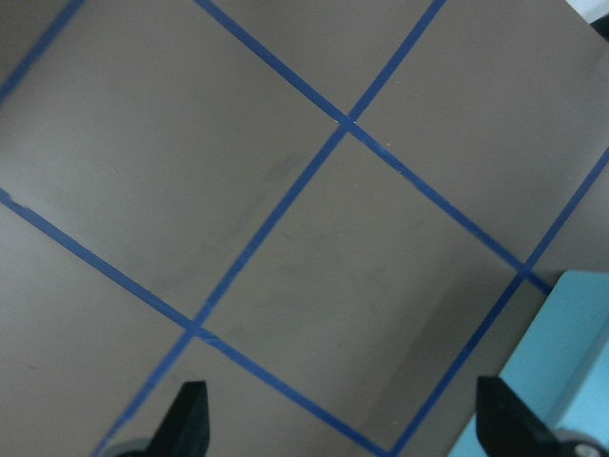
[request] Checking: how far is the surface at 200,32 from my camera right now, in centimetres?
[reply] around 40.0 centimetres
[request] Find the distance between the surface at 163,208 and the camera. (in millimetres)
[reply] around 407 millimetres
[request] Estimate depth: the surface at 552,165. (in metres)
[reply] around 0.453 metres
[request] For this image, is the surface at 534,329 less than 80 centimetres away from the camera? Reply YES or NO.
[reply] YES
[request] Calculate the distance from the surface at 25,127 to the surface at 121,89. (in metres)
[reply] around 0.089 metres
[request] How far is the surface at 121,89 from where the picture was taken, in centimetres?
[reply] around 39.5 centimetres
